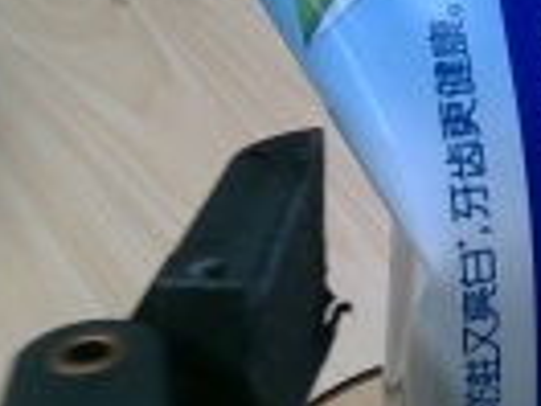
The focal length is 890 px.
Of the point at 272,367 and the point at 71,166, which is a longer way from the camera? point at 71,166
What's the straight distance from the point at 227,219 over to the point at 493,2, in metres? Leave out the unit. 0.031
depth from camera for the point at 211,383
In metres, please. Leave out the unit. 0.077
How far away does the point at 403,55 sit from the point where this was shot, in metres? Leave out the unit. 0.080
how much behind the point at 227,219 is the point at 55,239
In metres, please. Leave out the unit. 0.235
